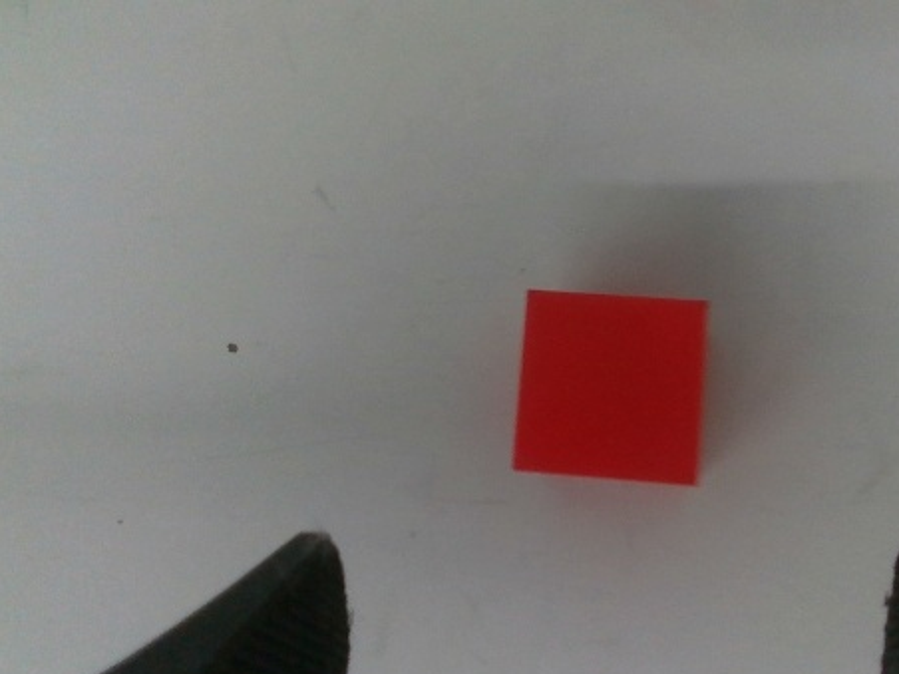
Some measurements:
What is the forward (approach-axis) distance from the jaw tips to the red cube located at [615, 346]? Approx. 12.6 cm.
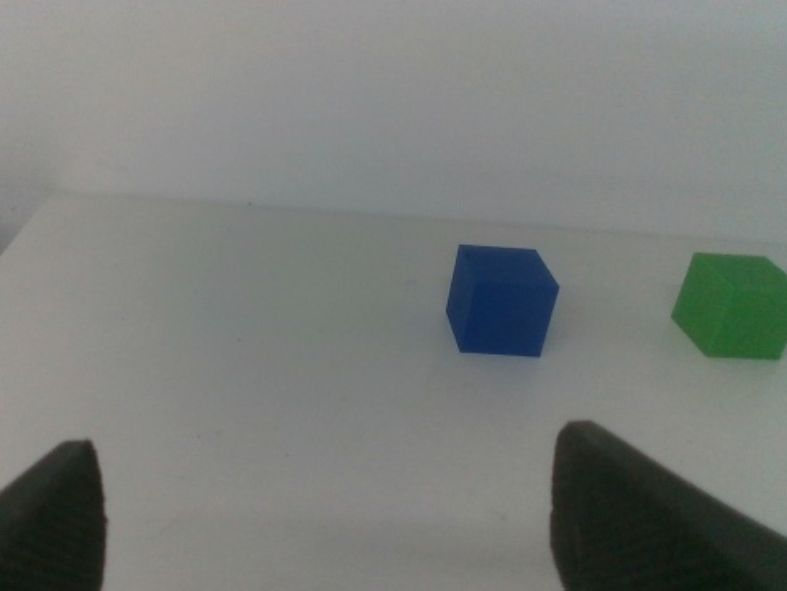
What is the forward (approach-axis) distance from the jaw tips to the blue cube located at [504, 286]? Approx. 30.8 cm.
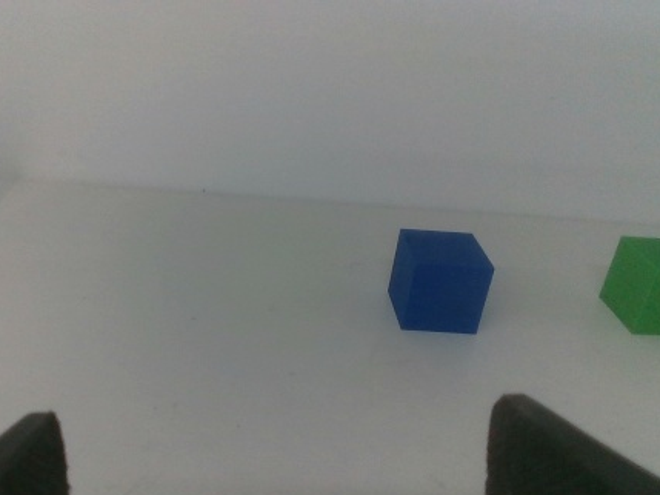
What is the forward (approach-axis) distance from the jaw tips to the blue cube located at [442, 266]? Approx. 30.8 cm.
